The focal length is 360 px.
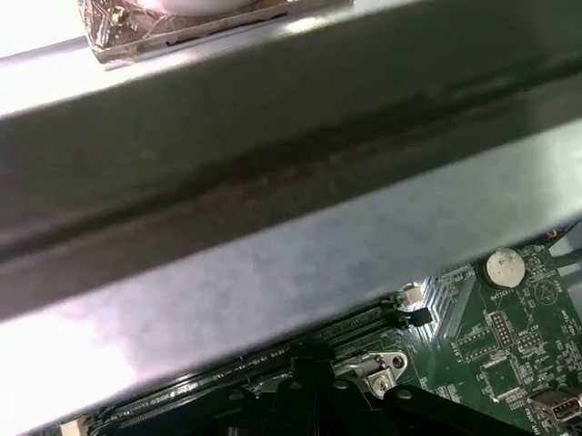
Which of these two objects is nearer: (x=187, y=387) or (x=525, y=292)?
(x=187, y=387)

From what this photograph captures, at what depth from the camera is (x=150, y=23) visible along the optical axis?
0.202m

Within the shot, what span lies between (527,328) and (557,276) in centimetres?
3.2

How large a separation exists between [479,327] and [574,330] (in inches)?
1.97

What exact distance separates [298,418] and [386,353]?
89 millimetres

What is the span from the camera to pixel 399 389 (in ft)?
0.364

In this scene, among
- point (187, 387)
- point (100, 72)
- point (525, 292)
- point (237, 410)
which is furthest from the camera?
point (100, 72)

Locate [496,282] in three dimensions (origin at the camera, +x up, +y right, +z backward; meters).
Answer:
(-0.029, 0.100, -0.174)

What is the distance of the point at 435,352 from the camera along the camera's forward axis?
17.2 centimetres

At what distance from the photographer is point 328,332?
16.8 cm

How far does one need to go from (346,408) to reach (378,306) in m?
0.080

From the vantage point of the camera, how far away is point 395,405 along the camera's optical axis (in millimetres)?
104

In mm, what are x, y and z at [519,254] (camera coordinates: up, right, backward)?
(-16, 113, -177)

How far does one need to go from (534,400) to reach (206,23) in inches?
10.29

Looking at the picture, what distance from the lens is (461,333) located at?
0.175 metres

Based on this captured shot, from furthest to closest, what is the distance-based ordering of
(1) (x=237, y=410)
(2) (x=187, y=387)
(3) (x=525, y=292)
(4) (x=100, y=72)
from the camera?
(4) (x=100, y=72), (3) (x=525, y=292), (2) (x=187, y=387), (1) (x=237, y=410)

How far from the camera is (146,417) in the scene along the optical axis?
0.519ft

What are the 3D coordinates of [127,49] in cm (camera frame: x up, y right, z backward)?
(9.8, -9.2, -20.2)

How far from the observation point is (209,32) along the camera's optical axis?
0.210 meters

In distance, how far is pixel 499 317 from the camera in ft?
0.582

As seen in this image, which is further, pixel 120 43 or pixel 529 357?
pixel 120 43

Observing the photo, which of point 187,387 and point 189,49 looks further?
point 189,49
